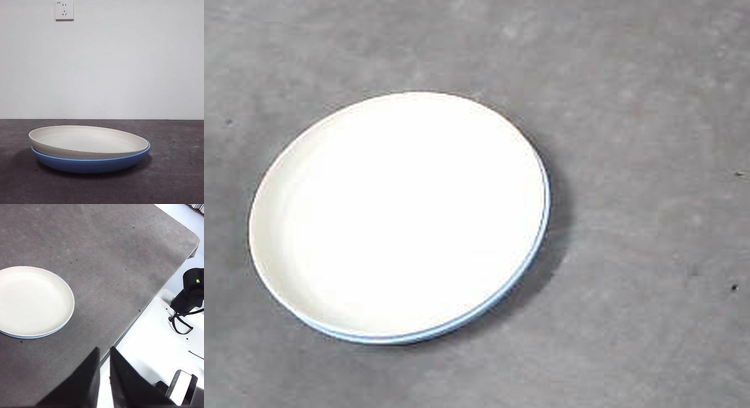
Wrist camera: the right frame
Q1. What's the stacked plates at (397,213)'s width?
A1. 19.9 centimeters

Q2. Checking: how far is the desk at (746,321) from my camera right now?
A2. 43.7 centimeters

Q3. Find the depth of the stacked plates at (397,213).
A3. 53.4 centimeters

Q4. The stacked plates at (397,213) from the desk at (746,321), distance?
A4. 24.3 centimeters

